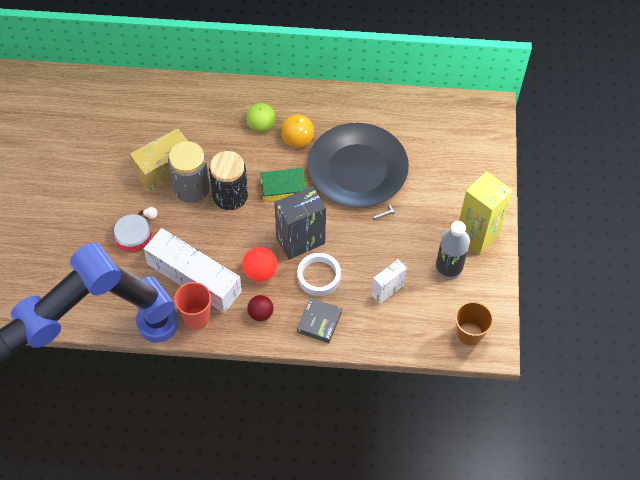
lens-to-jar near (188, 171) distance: 2.46 m
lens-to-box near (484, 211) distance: 2.37 m
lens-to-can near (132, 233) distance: 2.49 m
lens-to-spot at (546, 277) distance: 3.33 m
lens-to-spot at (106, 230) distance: 2.53 m
